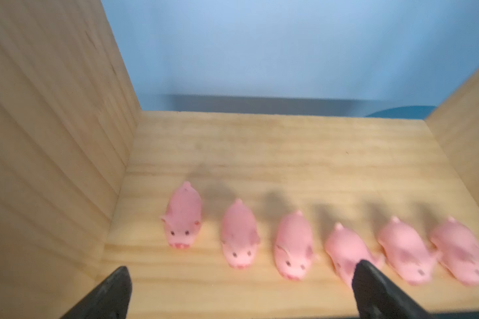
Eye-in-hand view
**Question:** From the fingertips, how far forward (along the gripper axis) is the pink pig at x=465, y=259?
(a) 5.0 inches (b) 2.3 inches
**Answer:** (b)

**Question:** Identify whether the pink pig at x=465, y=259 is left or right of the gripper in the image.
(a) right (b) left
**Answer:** (a)

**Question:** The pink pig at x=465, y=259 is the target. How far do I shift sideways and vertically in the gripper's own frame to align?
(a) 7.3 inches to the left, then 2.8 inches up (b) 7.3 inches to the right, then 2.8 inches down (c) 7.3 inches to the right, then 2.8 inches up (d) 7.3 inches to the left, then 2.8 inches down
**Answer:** (b)

